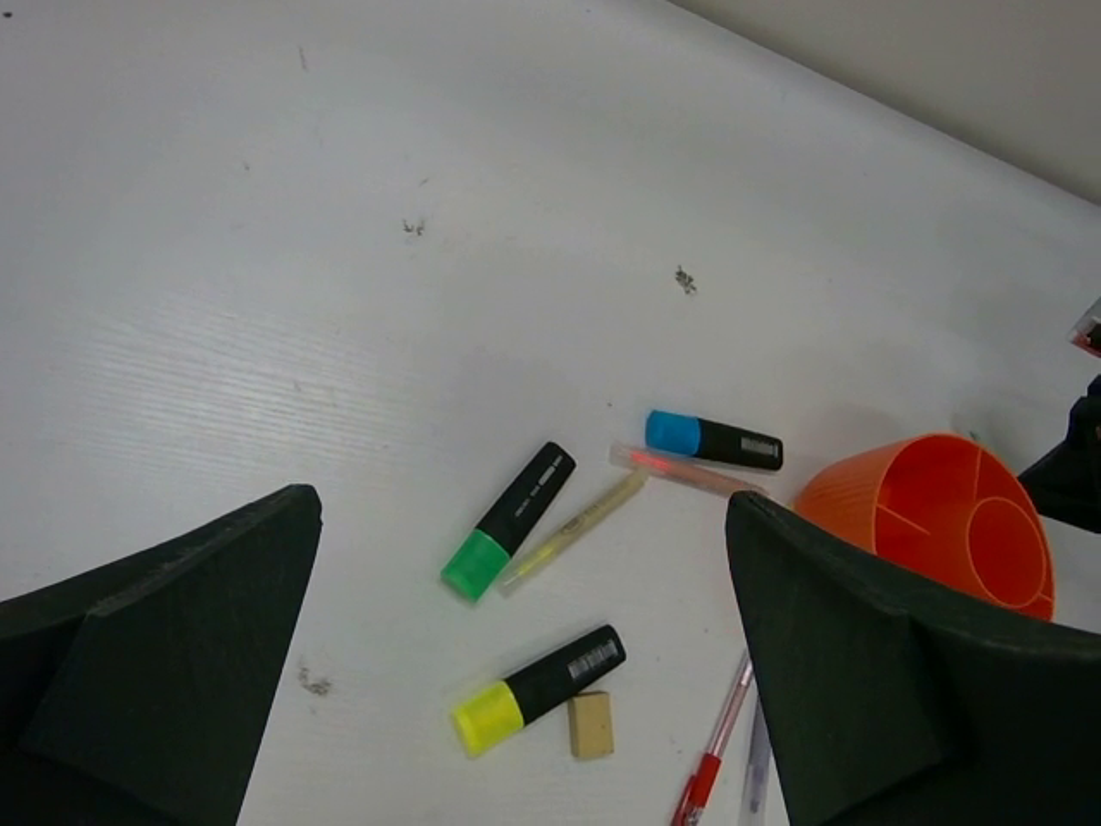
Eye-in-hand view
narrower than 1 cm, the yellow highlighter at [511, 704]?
No
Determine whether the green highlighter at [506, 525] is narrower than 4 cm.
Yes
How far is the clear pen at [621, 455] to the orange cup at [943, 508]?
Roughly 19 cm
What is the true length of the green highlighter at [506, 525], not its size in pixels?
Roughly 10 cm
